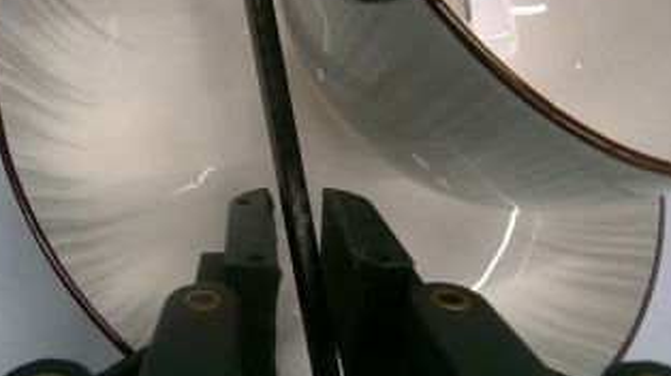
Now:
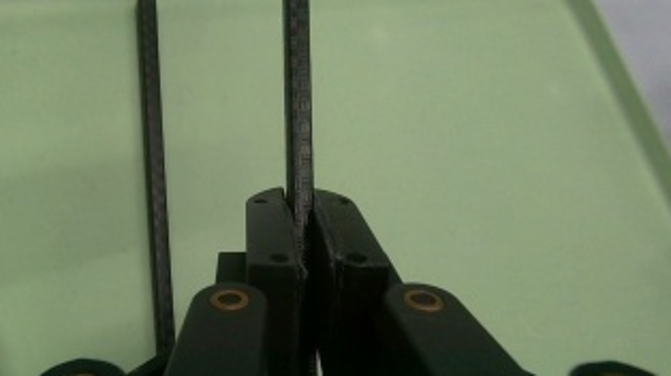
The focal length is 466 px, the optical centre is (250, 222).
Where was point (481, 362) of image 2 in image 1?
on the gripper
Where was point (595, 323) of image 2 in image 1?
out of view
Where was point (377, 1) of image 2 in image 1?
out of view
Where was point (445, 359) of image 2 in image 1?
on the gripper
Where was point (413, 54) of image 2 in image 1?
out of view
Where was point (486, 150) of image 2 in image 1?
out of view
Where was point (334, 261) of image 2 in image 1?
on the gripper
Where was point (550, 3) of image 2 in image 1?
out of view
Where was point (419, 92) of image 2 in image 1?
out of view
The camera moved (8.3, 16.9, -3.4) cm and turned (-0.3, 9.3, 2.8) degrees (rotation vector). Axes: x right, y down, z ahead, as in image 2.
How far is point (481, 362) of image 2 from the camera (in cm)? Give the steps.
Match in image 1: it moves with the camera, so can't triangulate
Estimated depth ≈ 6.0 cm
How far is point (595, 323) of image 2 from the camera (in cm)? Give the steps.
Match in image 1: out of view, so can't triangulate
Estimated depth ≈ 22.7 cm
